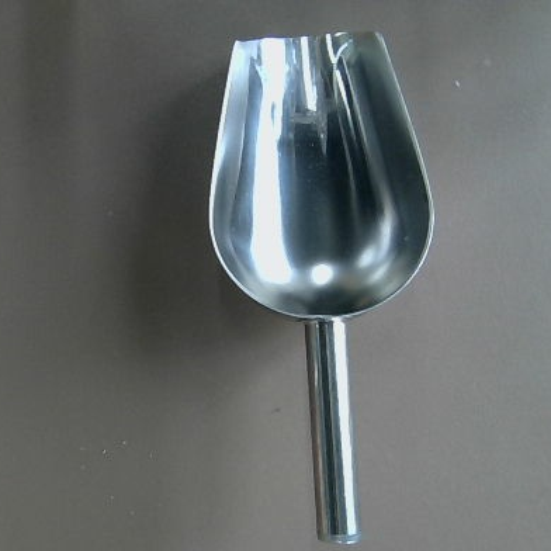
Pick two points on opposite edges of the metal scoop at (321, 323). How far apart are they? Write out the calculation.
Real span ≈ 23.3 cm
Opposite edges: (321, 35), (321, 539)
Span in the image = 539 - 35 = 504 px
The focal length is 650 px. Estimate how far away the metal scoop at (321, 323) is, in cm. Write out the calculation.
Depth = focal length * real span / span in the image = 650 * 23.3 / 504 = 30.0 cm
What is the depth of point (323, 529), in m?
0.27
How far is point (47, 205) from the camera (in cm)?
33.3
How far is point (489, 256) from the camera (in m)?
0.32
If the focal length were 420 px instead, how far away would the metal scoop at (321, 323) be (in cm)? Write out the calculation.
Depth = focal length * real span / span in the image = 420 * 23.3 / 504 = 19.4 cm
